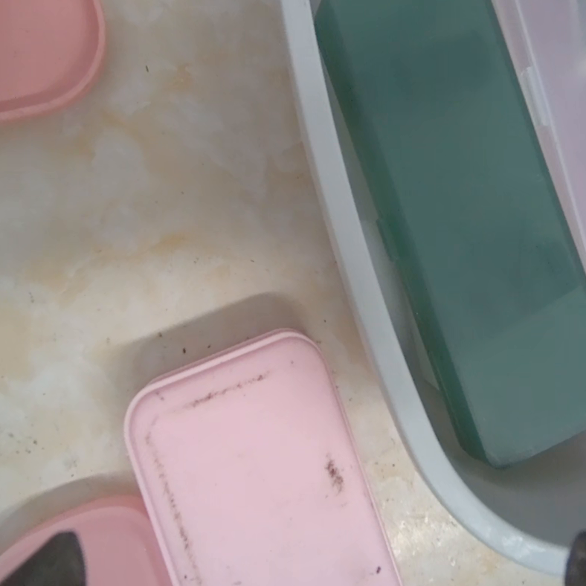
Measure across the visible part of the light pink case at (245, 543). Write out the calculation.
True size: about 8.7 cm
Edges: (170, 569), (372, 501)
Apparent size = sqrt((372 - 170)^2 + (569 - 501)^2) = 213 px
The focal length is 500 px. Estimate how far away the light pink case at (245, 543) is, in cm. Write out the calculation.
Depth = focal length * true size / apparent size = 500 * 8.7 / 213 = 20.4 cm
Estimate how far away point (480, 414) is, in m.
0.199
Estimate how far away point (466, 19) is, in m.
0.204
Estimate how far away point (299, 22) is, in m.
0.158
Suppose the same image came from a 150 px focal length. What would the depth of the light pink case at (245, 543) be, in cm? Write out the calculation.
Depth = focal length * true size / apparent size = 150 * 8.7 / 213 = 6.1 cm
